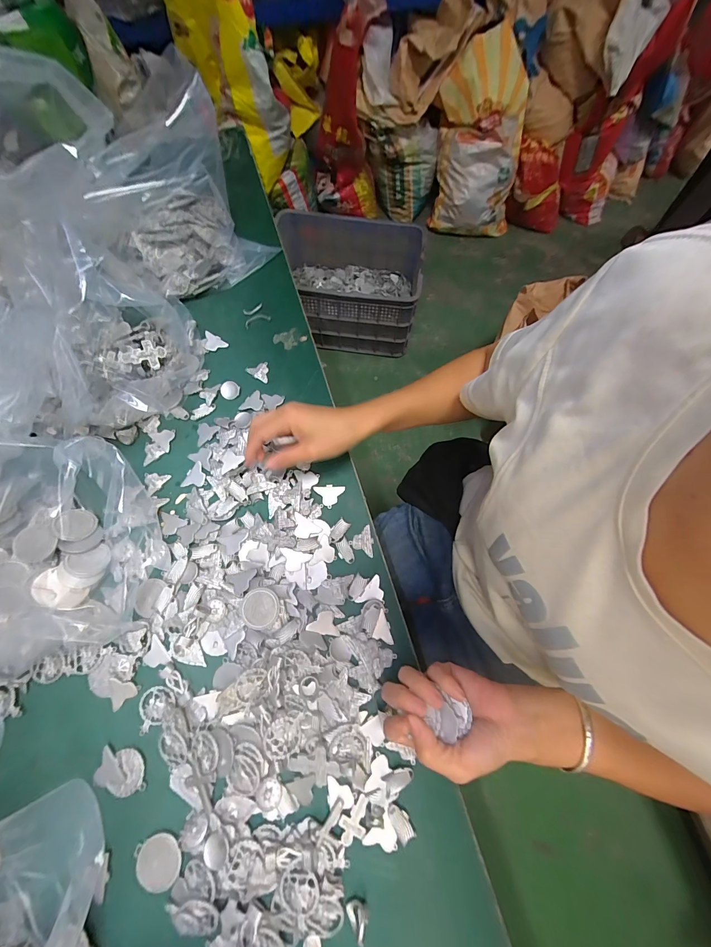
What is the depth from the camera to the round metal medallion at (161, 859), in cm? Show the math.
Opposite edges: (158, 832), (158, 894)
Real span parallel to the image plane: about 5.4 cm
Span in pixels = 894 - 832 = 62 px
Focal length: about 340 px
Distance from the camera = focal length * real span / span in pixels = 340 * 5.4 / 62 = 29.6 cm
